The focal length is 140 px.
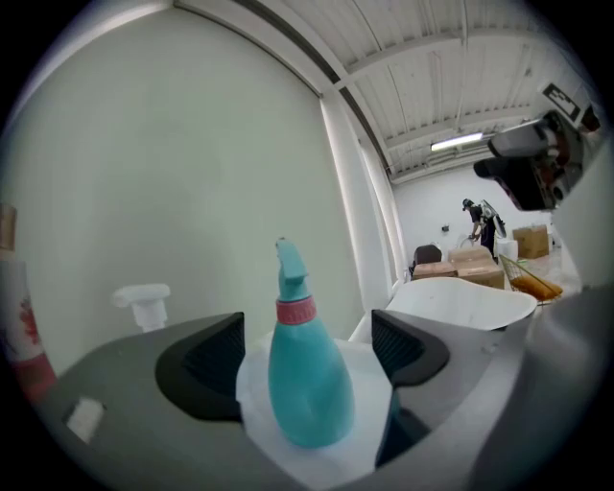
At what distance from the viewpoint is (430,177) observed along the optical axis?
2.81 metres

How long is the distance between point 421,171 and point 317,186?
369.0 cm

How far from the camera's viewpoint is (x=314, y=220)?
63.8 centimetres

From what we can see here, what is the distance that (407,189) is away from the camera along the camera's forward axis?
3.22m

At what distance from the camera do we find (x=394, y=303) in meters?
0.84

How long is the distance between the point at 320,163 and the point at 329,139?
0.48m

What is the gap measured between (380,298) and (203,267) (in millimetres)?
948

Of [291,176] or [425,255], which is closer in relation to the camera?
[291,176]

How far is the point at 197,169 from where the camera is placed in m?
0.28

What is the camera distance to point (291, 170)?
1.867 ft

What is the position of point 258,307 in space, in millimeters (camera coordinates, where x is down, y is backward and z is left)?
(167, -349, 132)

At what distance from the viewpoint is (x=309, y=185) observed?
2.167 feet

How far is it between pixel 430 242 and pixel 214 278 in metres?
4.07

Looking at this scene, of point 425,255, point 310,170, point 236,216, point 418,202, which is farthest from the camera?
point 418,202

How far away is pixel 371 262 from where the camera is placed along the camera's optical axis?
88.8 centimetres

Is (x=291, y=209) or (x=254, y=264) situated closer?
(x=254, y=264)

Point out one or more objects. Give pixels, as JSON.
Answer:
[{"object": "spray bottle", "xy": [308, 384]}]

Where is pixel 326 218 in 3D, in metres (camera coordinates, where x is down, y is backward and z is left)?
(-0.131, -0.732, -0.090)
